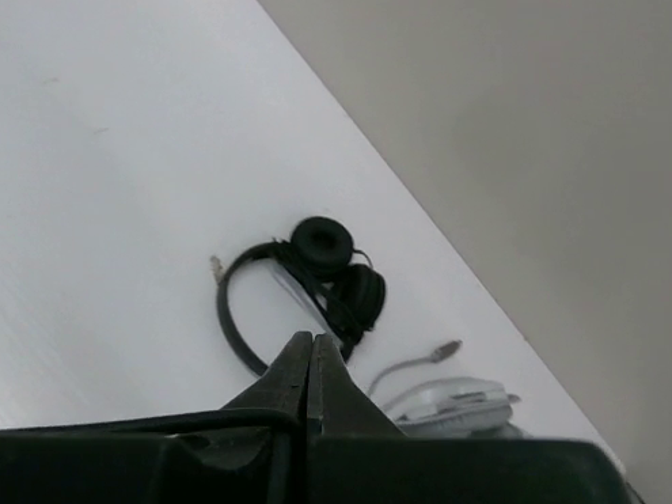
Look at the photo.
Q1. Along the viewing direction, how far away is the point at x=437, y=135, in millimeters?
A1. 656 mm

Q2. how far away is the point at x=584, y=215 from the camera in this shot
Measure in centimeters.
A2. 59.2 cm

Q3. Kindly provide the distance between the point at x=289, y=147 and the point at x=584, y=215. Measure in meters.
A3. 0.344 m

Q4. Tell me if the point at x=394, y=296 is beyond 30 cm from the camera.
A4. yes

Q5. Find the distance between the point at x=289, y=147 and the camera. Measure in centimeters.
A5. 63.9 cm

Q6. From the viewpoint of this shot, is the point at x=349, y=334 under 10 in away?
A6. no

